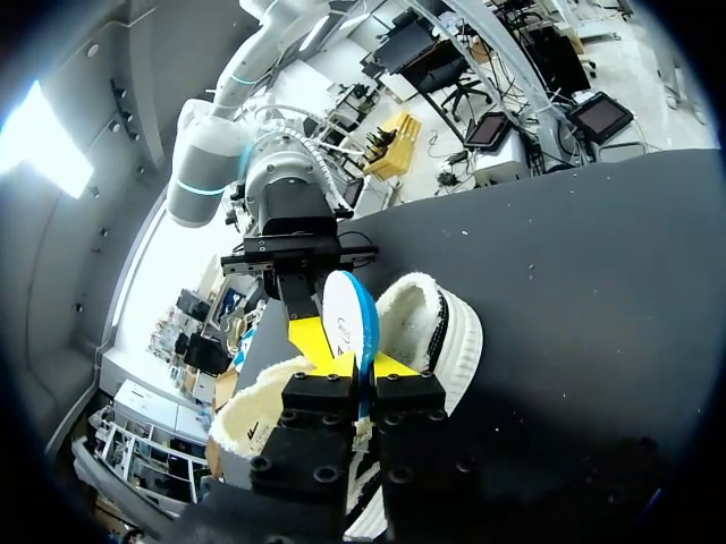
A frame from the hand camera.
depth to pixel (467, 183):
1.348 meters.
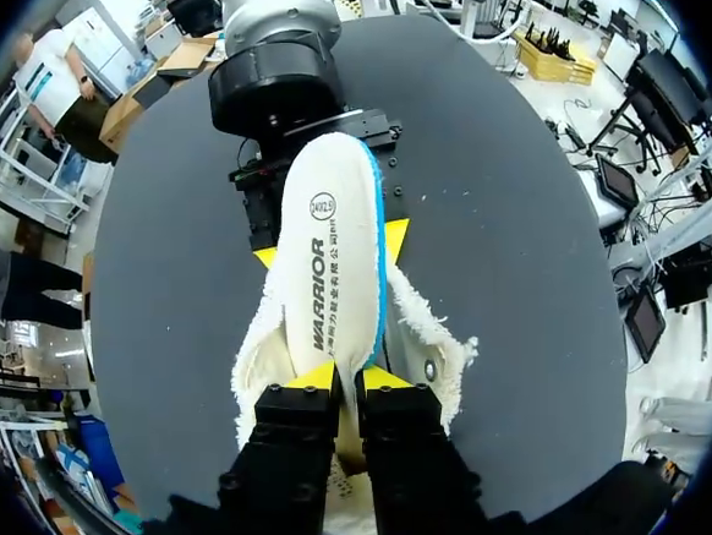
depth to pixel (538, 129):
0.214 meters.
